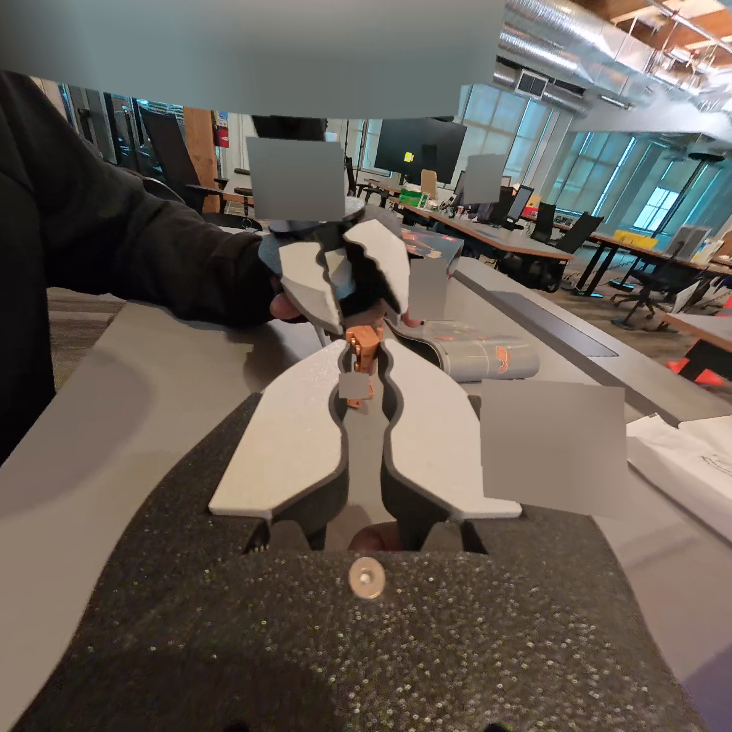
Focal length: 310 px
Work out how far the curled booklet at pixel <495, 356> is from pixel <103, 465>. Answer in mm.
339

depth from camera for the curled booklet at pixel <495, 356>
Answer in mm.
329

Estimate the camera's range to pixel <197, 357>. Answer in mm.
293

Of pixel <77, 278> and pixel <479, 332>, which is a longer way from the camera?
pixel <479, 332>

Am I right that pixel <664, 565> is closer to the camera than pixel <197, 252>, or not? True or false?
true

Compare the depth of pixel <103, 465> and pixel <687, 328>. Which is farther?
pixel <687, 328>

